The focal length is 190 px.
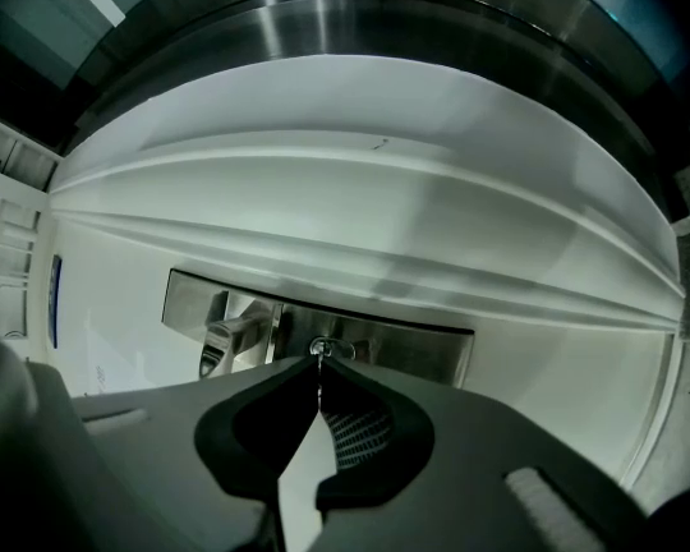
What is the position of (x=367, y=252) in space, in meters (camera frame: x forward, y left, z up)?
(0.133, -0.016, 0.016)

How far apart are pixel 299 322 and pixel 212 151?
0.571 feet

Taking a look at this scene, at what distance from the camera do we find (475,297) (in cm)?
13.4

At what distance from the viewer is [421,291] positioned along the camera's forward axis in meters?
0.136

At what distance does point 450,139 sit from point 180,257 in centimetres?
29.8

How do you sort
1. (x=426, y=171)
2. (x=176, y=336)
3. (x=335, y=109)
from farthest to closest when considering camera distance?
(x=176, y=336) → (x=335, y=109) → (x=426, y=171)

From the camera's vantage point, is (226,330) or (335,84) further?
(335,84)

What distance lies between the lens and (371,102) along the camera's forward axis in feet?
0.460

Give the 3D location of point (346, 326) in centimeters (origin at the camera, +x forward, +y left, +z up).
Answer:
(15.8, -0.2, -4.2)

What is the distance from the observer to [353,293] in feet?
0.533

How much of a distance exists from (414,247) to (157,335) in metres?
0.305

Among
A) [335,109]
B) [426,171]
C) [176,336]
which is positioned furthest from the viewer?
[176,336]

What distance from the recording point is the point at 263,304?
0.533ft

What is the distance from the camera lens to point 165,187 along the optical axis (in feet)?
0.455

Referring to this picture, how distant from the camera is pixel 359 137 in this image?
120mm

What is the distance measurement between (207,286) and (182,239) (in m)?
0.055

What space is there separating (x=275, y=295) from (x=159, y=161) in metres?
0.204

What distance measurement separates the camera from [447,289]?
0.134 metres

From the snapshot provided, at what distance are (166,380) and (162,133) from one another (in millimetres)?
346

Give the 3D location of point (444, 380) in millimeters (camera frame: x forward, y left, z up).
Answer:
(152, -88, -91)

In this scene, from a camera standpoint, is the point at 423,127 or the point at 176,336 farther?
the point at 176,336

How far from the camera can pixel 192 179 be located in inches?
5.30

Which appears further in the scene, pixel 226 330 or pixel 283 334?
pixel 283 334
